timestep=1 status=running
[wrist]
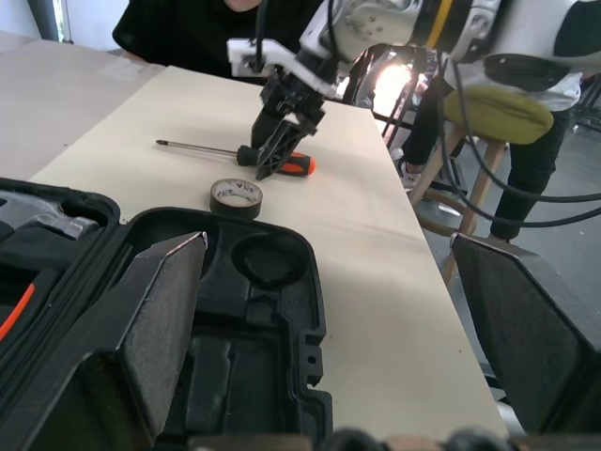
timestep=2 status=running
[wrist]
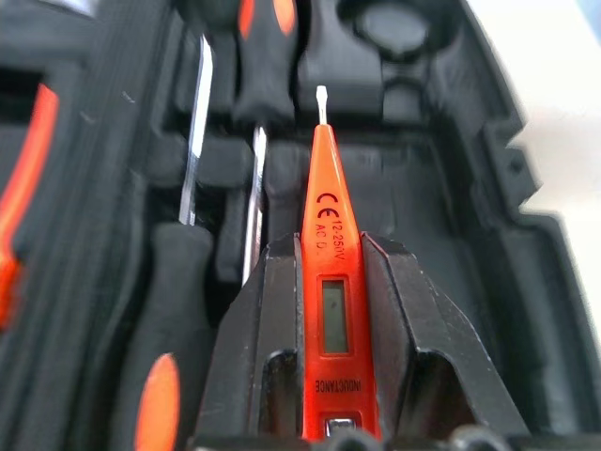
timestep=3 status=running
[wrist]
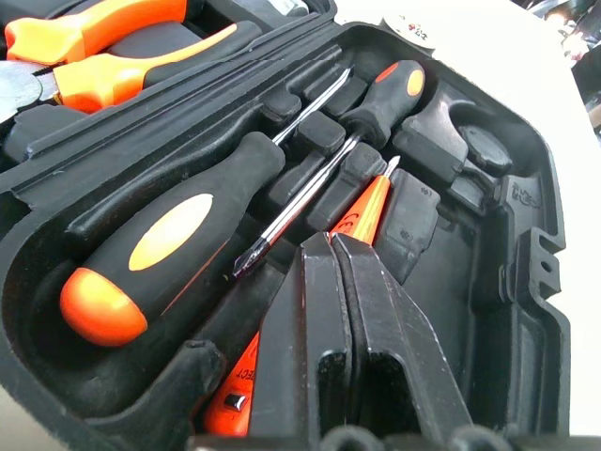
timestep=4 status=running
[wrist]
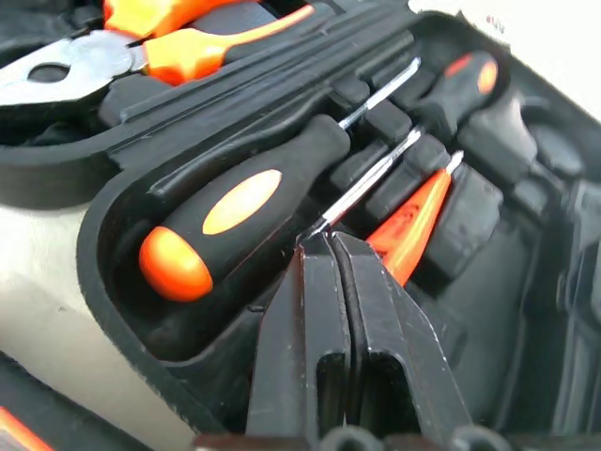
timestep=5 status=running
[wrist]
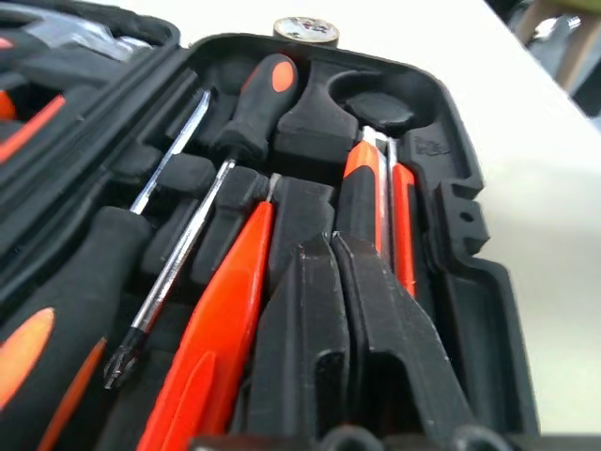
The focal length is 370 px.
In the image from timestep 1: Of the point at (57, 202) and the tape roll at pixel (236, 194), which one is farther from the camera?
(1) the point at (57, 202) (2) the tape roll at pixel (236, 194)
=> 2
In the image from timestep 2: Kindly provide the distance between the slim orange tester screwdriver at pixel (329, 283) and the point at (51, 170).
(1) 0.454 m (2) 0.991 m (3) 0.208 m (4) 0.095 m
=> 4
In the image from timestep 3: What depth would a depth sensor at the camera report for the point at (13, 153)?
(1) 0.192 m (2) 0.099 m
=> 2
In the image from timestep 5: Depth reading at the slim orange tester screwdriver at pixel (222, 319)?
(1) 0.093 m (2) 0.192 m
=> 1
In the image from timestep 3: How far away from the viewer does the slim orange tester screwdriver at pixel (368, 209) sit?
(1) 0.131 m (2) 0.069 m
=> 1
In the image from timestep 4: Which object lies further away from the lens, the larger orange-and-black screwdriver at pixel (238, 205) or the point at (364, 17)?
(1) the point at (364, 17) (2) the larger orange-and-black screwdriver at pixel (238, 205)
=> 1
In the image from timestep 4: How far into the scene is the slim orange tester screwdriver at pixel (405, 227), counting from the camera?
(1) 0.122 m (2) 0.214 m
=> 1
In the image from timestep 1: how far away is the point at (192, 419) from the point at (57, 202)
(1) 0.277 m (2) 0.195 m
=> 2
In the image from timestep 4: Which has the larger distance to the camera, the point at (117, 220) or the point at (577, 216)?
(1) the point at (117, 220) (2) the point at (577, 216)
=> 2
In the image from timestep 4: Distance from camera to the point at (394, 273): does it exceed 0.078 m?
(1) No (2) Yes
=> 2
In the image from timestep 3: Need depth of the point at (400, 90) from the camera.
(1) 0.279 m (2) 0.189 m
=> 2
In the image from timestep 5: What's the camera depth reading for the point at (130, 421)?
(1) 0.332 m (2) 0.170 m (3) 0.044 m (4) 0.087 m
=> 4
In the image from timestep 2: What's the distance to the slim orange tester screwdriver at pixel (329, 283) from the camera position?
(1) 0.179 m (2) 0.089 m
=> 2
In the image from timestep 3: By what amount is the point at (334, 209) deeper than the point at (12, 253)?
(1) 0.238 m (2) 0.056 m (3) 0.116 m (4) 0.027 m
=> 2
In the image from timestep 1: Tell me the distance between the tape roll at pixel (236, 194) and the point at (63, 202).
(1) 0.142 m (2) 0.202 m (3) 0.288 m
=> 1
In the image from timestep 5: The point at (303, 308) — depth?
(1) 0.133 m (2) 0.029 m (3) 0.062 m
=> 3
